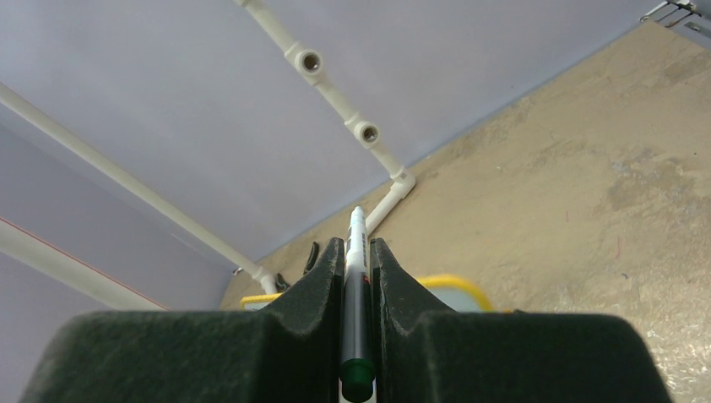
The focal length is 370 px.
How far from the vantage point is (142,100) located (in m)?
0.786

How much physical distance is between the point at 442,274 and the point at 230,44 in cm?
56.0

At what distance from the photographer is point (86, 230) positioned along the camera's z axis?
87.4 cm

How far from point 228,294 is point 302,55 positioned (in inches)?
28.92

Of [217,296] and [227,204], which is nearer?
[227,204]

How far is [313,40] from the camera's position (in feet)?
2.194

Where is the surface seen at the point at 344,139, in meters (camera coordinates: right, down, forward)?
(-0.024, -0.131, 0.788)

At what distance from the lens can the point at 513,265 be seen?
0.449m

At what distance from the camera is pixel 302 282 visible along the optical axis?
11.2cm

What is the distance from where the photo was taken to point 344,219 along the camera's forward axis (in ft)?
2.728

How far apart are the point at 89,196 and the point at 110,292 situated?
673 mm

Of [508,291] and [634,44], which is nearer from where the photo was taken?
[508,291]

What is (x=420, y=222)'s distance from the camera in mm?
632

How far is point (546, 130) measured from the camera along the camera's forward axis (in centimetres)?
55.8

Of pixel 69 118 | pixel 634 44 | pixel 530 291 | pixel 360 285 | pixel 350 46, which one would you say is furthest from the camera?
pixel 69 118

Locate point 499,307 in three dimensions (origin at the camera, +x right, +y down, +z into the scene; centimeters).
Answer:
(17.0, 12.5, 42.6)

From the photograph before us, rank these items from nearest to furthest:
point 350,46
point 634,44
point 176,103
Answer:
point 634,44, point 350,46, point 176,103

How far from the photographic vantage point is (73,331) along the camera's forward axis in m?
0.034

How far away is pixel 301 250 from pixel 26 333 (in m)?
0.546

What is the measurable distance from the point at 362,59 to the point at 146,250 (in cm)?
73.6

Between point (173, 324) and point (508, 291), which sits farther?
point (508, 291)

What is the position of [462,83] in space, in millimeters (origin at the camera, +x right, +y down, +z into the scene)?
(203, -223, 692)

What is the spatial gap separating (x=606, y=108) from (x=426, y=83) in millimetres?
308
